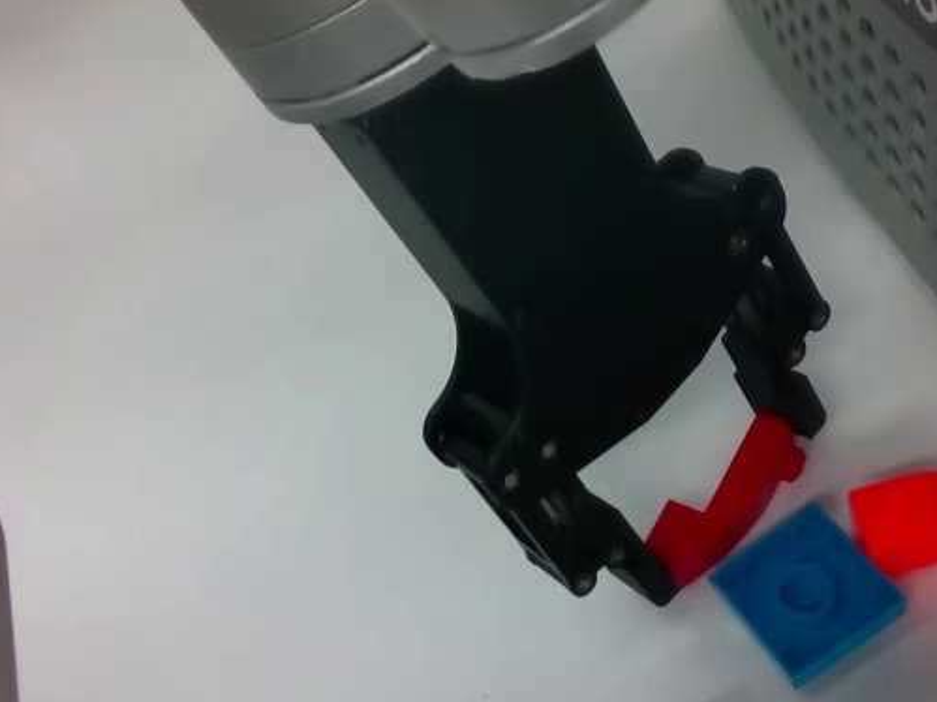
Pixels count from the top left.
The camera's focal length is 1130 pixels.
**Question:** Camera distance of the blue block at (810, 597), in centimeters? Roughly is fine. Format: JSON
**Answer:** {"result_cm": 26}

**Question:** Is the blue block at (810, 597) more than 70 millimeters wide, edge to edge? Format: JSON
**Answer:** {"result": false}

